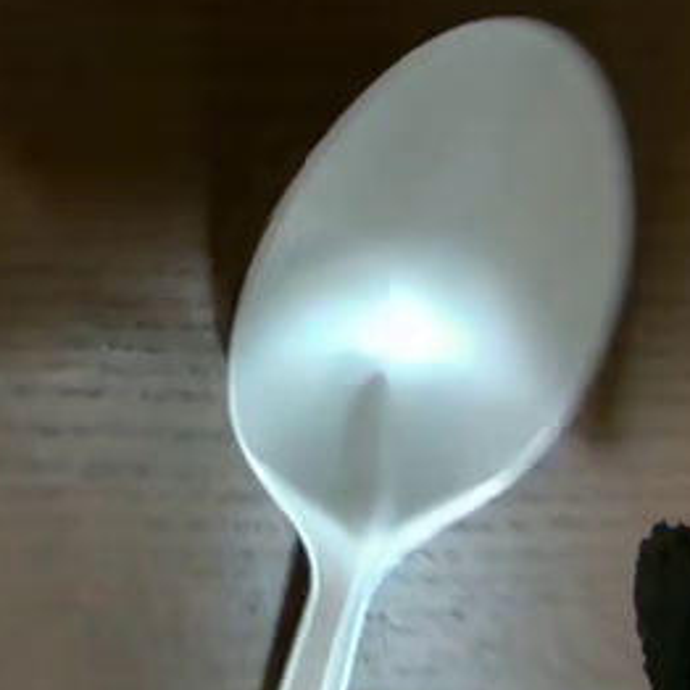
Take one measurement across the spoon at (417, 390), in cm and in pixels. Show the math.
Real size ≈ 3.9 cm
Opposite edges: (246, 276), (531, 466)
Apparent size = √((531 - 246)² + (466 - 276)²) = 343 px
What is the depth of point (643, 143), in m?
0.09
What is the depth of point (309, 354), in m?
0.09
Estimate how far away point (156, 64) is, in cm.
8.6
